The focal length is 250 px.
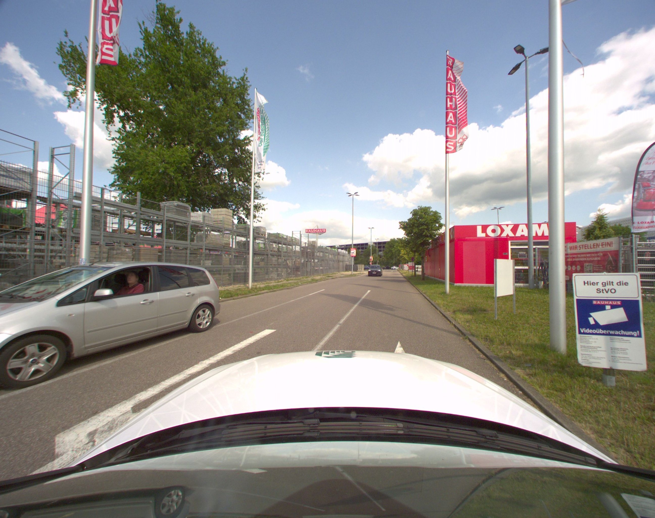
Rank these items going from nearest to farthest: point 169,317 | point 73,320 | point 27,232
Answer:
point 73,320
point 169,317
point 27,232

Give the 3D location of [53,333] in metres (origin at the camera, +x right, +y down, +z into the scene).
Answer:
(-3.76, 1.01, 3.31)

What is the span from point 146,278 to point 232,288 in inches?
368

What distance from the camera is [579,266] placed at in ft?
34.5

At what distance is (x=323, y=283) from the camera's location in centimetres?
2128

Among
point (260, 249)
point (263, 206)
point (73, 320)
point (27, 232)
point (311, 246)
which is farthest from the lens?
point (311, 246)

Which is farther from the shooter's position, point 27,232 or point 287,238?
point 287,238

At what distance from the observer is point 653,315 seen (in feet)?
21.7

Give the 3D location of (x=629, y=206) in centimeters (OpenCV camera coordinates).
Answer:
(996, -169, 820)

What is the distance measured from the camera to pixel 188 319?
17.3ft

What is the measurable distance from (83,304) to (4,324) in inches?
29.5

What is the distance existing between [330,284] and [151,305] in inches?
618

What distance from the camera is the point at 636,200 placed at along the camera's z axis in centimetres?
821

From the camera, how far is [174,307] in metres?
4.89

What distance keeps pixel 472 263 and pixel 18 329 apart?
16.7 metres

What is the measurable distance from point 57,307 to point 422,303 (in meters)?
9.88

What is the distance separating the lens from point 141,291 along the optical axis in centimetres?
471

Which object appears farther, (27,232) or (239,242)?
(239,242)

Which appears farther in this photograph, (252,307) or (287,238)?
(287,238)

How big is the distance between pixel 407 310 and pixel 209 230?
14247 mm

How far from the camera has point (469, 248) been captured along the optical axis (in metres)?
14.5

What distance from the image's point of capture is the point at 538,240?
1375 cm

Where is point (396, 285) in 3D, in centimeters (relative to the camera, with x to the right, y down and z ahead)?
(492, 210, 1878)
